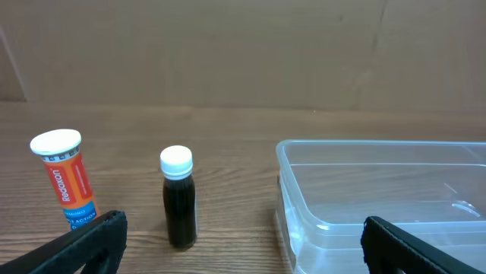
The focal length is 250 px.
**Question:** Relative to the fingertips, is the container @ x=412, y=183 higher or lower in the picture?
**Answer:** Higher.

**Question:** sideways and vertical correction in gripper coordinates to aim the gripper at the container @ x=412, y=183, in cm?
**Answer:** Right 22.4 centimetres and down 12.5 centimetres.

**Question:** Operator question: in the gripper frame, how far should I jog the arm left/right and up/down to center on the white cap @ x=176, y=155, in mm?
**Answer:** Left 64 millimetres and down 47 millimetres.

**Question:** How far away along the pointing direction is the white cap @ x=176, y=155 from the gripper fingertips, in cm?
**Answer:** 13.4 centimetres.

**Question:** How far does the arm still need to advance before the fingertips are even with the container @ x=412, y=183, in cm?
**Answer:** 19.5 centimetres.

